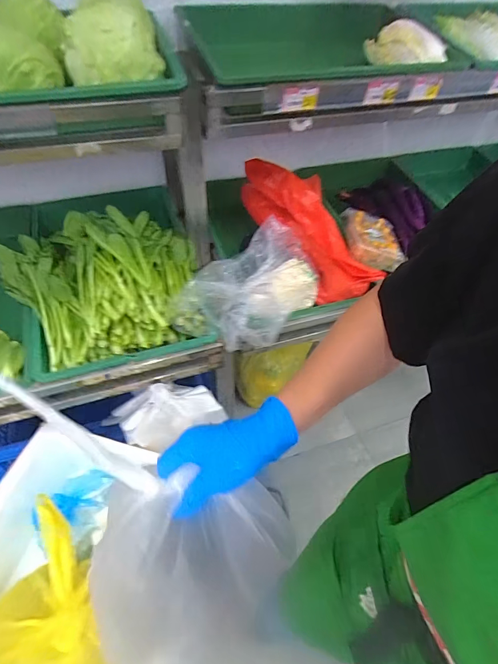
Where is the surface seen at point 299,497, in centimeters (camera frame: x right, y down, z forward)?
(16.8, 54.9, 122.4)

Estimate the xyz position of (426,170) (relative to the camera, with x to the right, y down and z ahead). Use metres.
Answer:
(0.616, -0.560, 1.275)

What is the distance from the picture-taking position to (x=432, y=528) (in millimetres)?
232

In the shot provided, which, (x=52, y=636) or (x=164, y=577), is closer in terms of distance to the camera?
(x=164, y=577)

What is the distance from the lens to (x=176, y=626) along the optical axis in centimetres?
31.2

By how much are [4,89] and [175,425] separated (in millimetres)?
659

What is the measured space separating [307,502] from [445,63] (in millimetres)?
1241

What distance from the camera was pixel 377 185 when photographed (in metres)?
1.067

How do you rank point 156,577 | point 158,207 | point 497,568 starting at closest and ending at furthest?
point 497,568 < point 156,577 < point 158,207

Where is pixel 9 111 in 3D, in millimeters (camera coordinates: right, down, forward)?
(-375, -346, 578)

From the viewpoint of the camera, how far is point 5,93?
1.862 ft

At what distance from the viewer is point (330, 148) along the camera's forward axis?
1021mm

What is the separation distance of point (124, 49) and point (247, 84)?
201 millimetres

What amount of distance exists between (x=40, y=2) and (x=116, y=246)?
0.448 metres

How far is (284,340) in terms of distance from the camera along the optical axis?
2.691 ft

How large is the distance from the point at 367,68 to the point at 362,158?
463 mm

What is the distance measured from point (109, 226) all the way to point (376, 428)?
42.51 inches

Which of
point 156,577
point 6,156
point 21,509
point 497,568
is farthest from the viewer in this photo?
point 21,509

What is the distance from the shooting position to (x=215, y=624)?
1.075 feet

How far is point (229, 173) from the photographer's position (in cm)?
105.3

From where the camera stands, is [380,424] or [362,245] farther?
[380,424]

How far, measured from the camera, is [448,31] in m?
0.875

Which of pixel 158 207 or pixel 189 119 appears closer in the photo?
pixel 189 119
